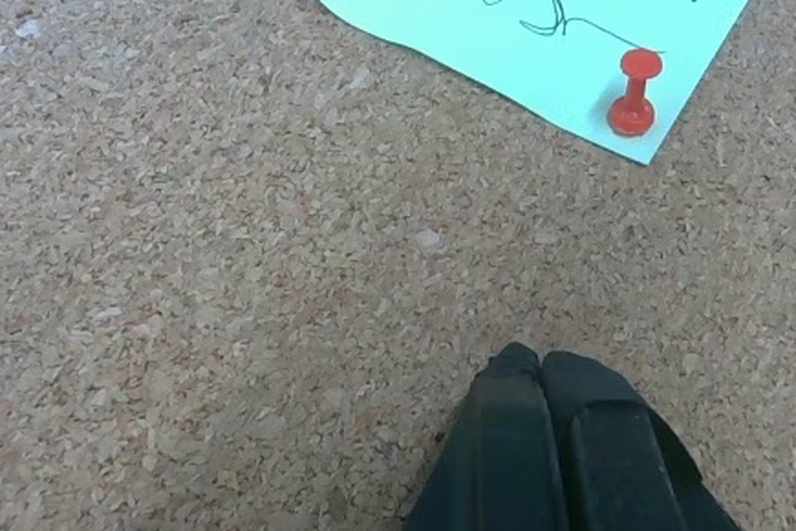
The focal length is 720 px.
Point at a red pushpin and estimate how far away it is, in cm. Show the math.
Location: (635, 92)
Endpoints: (628, 136), (641, 47)
Span in the image = √((641 - 628)² + (136 - 47)²) = 90 px
Actual span ≈ 1.5 cm
Depth = focal length × actual span / span in the image = 720 × 1.5 / 90 = 12.0 cm
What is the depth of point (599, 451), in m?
0.071
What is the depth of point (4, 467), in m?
0.095
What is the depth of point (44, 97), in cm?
12.3
